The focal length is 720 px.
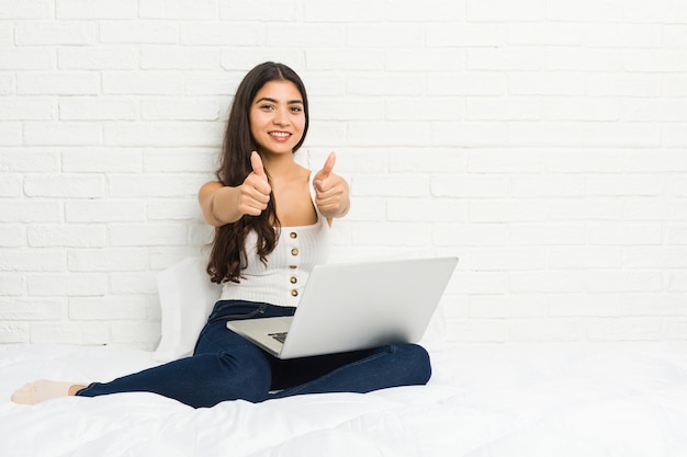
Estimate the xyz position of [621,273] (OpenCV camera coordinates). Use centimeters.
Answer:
(90, 15, 232)

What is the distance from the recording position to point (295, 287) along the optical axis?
6.55ft

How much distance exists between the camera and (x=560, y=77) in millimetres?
2262

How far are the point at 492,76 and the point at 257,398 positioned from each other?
126 centimetres

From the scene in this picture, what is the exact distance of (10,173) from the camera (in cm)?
219

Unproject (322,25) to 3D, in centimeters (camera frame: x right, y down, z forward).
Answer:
(-7, -62, 220)

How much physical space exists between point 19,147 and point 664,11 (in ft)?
6.73

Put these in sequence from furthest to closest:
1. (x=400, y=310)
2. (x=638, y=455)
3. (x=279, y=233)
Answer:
(x=279, y=233) → (x=400, y=310) → (x=638, y=455)

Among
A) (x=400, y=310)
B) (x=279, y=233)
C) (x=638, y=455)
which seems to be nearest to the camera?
(x=638, y=455)

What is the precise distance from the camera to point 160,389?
148 cm

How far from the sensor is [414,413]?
1196mm

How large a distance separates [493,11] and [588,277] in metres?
0.90

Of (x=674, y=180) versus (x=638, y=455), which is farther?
(x=674, y=180)

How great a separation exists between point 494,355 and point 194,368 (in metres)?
0.78

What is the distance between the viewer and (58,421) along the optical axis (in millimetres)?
1177

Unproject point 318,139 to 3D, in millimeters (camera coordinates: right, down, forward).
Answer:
(-77, -277, 2230)

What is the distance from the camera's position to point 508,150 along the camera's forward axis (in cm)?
226

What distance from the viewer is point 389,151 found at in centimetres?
224

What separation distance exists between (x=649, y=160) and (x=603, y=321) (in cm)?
54

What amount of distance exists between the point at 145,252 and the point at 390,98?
0.90 meters

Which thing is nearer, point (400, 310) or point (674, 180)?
point (400, 310)

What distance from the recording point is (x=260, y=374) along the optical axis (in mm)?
1630

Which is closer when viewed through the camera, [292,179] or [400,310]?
[400,310]
